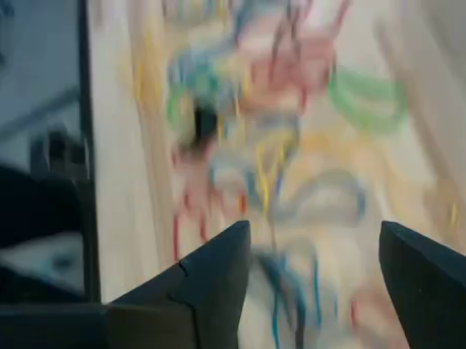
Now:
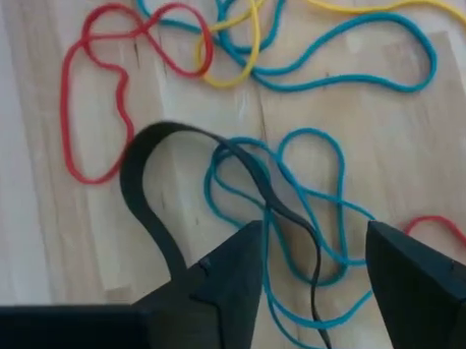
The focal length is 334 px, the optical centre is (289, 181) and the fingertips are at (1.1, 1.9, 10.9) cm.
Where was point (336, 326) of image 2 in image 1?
out of view
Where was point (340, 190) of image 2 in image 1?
[316, 280]
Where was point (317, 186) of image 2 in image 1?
[304, 278]
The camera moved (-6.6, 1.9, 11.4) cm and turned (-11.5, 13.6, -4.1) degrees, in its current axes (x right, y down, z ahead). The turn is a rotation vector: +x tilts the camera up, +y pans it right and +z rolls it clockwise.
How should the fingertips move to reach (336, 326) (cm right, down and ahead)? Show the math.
Same point in image 1: out of view, so can't triangulate
Estimated depth ~ 14.0 cm
Right of the camera = (x - centre x) * depth / focal length = (336 - 289) * 14.0 / 334 = 2.0 cm
Down from the camera = (y - centre y) * depth / focal length = (326 - 181) * 14.0 / 334 = 6.1 cm
Offset = (right, down, depth) - fingertips = (2.0, 6.1, 14.0) - (1.1, 1.9, 10.9) = (0.9, 4.2, 3.1) cm
Would closing now pinch that exact spot? no
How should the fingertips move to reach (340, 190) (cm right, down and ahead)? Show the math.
Same point in image 1: (316, 280)
Lens distortion: small
Without the rotation = (316, 280) rotated by (11.5, -13.6, 4.1) degrees = (232, 210)
Disparity in x = 232 - 340 = -108 px
Pixels from centre = 232 - 289 = -57 px
Depth = (focal length * move right - pixels from centre * move ahead) / disparity = (334 * (-6.6) - (-57) * 11.4) / (-108) = (-2204.4 - (-649.8)) / (-108) = -1554.6 / (-108) = 14.4 cm
Right of the camera = (x - centre x) * depth / focal length = (340 - 289) * 14.4 / 334 = 2.2 cm
Down from the camera = (y - centre y) * depth / focal length = (190 - 181) * 14.4 / 334 = 0.4 cm
Offset = (right, down, depth) - fingertips = (2.2, 0.4, 14.4) - (1.1, 1.9, 10.9) = (1.1, -1.5, 3.5) cm
Would closing now pinch that exact spot? no
